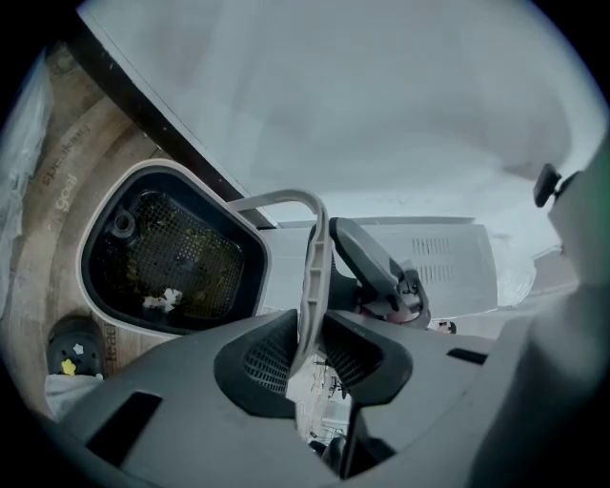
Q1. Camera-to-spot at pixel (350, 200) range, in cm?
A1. 36.7 cm

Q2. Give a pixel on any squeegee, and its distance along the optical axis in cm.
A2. The camera can't see the squeegee from here.

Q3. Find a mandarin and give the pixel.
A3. I don't see the mandarin anywhere in the frame.

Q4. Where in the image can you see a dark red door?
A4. I can't answer that: there isn't a dark red door in the photo.

